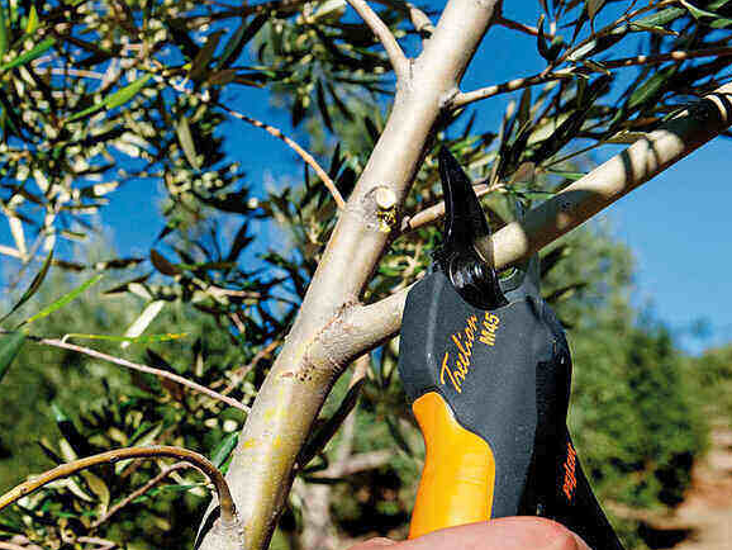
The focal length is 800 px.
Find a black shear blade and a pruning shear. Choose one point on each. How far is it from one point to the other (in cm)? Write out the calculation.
Black shear blade: at (465, 238), depth ≈ 29.2 cm
Pruning shear: at (498, 403), depth ≈ 26.7 cm
Offset across the image ≈ 5.8 cm
Depth offset = 29.2 − 26.7 = 2.5 cm
Total distance = √(offset across the image² + depth offset²) = √(5.8² + 2.5²) = 6.3 cm
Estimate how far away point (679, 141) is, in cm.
29.2
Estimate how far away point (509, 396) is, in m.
0.271
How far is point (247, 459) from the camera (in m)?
0.290
